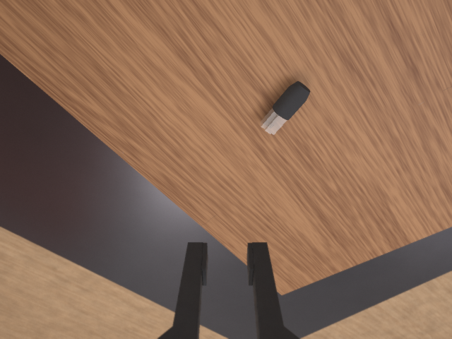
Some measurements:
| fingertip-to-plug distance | 11 centimeters |
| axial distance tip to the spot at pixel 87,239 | 12 centimeters |
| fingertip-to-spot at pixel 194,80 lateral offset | Left by 2 centimeters |
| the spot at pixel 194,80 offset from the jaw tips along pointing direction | 12 centimeters |
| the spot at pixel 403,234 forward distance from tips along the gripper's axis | 11 centimeters |
